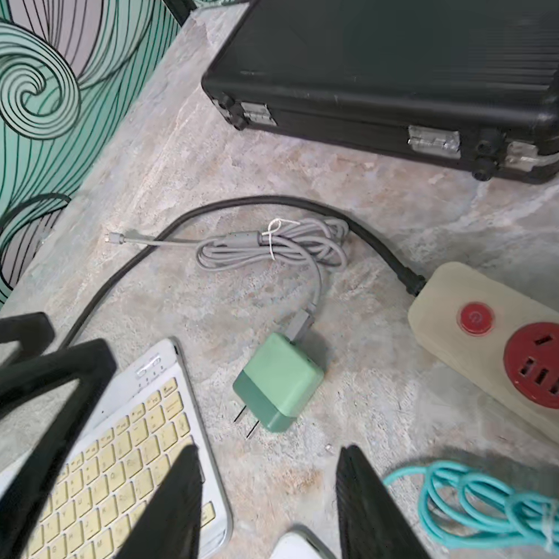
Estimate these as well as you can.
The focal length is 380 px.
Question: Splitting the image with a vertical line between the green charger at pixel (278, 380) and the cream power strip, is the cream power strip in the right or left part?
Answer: right

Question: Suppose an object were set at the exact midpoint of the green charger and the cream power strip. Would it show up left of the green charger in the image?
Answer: no

